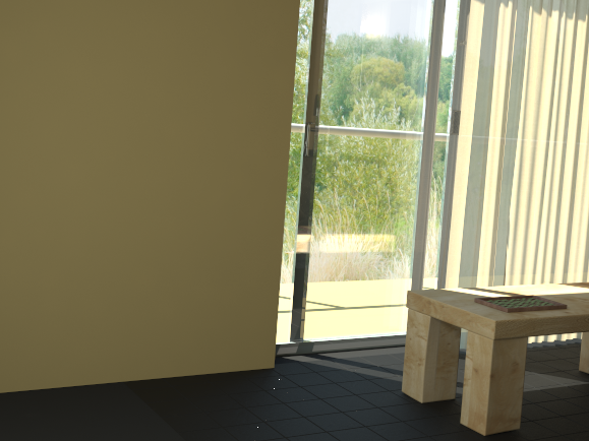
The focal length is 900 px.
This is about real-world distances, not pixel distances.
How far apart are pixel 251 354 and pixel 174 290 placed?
0.44 metres

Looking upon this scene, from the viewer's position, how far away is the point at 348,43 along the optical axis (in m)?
3.92

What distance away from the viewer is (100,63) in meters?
3.25

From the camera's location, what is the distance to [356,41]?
3935mm

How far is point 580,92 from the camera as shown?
435cm

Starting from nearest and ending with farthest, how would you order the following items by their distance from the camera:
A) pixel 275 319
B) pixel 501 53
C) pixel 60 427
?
pixel 60 427, pixel 275 319, pixel 501 53

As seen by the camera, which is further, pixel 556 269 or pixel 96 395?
pixel 556 269

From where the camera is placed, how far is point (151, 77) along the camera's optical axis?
335 cm

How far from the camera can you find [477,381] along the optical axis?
10.3 ft

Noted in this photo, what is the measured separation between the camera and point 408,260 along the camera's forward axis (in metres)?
4.23

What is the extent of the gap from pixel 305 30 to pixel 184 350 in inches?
55.7

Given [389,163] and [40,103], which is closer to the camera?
[40,103]

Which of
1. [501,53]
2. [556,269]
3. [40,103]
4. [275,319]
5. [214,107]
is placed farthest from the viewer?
[556,269]

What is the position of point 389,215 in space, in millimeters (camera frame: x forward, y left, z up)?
(4145, -436, 21)

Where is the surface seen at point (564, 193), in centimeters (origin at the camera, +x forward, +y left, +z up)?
(436, -132, 13)

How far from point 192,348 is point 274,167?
0.78 metres

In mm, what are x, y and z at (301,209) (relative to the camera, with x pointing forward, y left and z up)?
(3922, -32, 47)

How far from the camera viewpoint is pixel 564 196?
4.36 metres

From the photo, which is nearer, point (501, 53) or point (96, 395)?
point (96, 395)

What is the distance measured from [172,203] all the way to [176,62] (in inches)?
21.0

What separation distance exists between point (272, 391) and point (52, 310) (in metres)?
0.86

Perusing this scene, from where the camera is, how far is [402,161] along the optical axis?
414 cm

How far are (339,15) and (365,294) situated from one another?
126cm
